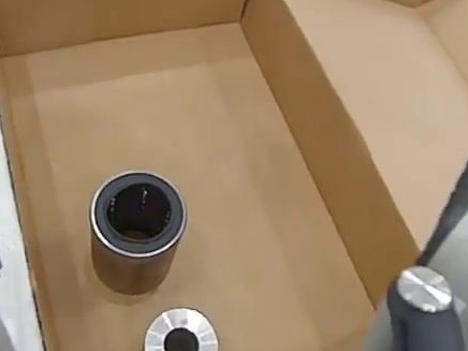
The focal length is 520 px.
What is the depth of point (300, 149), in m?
0.391
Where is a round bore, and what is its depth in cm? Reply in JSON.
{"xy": [180, 340], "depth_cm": 26.7}
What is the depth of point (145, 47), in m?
0.417
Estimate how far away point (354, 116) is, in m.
0.334
